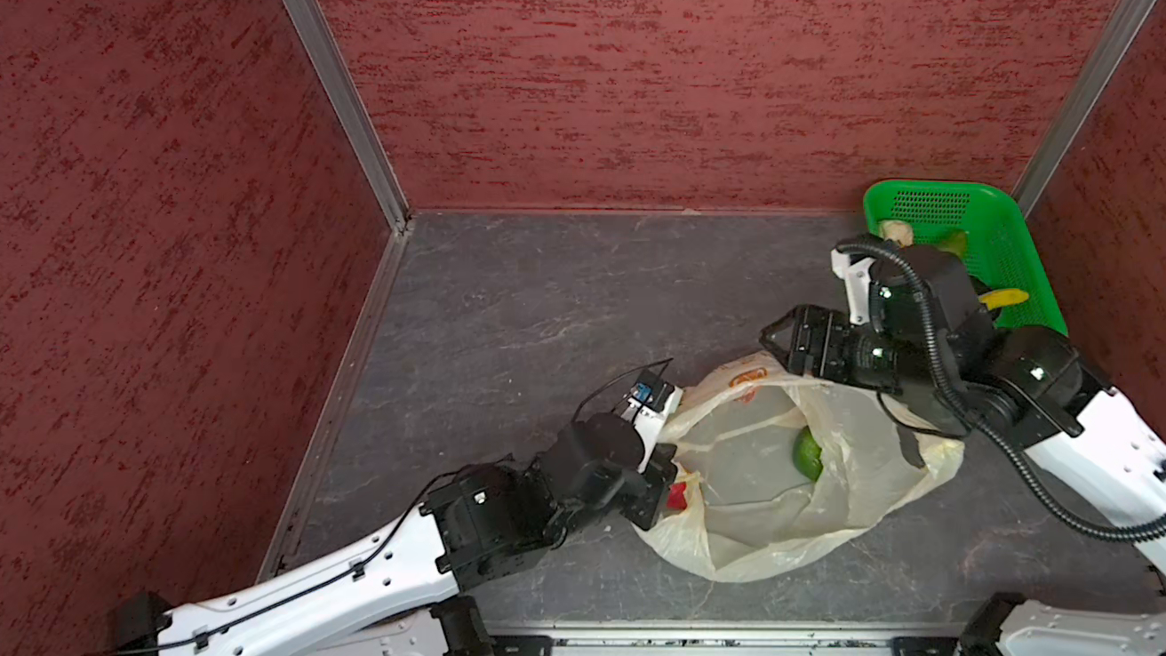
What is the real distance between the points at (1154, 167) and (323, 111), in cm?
126.0
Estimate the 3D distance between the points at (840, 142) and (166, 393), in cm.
102.3
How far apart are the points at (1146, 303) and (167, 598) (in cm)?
115.0
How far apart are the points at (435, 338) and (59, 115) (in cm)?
55.8
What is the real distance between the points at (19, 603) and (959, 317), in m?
0.814
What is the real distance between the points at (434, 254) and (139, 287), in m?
0.522
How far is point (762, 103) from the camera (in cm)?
108.0
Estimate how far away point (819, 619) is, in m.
0.798
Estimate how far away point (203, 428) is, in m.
0.760
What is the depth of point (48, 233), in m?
0.572
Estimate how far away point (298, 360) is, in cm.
95.9
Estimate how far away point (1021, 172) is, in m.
1.206
